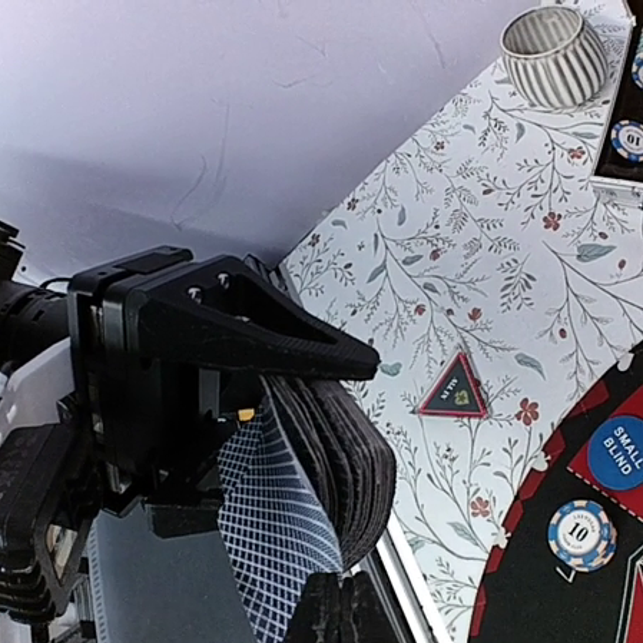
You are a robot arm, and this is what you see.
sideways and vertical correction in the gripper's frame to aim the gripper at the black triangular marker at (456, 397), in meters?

Right: 0.097 m, down: 0.114 m.

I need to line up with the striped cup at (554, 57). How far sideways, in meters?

Right: 0.190 m.

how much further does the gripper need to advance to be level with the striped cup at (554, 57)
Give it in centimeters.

34.7 cm.

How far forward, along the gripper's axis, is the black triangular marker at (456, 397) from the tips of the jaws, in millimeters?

259 mm.

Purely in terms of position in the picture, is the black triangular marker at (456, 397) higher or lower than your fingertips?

Higher.

